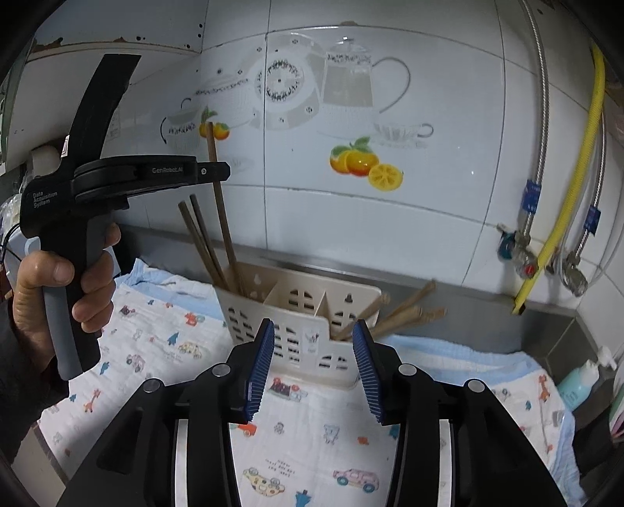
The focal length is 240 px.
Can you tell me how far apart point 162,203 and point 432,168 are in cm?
50.5

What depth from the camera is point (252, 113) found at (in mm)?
293

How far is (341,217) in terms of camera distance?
0.341m

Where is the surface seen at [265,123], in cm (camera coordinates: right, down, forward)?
(-6.5, -20.2, 29.7)

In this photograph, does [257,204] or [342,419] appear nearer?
[342,419]

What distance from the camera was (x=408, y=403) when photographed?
62 millimetres

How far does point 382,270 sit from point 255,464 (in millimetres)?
327

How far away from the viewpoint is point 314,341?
25.8 centimetres

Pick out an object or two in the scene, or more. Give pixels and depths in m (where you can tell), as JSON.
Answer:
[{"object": "soap bottle", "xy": [581, 382]}, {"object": "yellow hose", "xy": [577, 176]}, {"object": "tiled wall", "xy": [449, 218], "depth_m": 0.290}, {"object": "holder", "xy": [296, 335], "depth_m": 0.260}, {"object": "patterned white cloth", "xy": [320, 437], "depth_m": 0.243}]

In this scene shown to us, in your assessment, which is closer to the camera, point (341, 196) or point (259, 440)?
point (259, 440)

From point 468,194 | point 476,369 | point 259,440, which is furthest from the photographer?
point 476,369

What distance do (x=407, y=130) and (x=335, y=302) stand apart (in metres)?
0.240

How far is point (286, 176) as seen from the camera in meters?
0.333

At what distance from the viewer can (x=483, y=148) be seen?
0.225 m

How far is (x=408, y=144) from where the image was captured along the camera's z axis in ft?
0.851

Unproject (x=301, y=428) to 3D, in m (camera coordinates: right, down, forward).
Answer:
(-0.013, 0.206, 0.253)

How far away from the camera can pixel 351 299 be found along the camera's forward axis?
289 millimetres

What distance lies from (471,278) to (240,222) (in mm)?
395
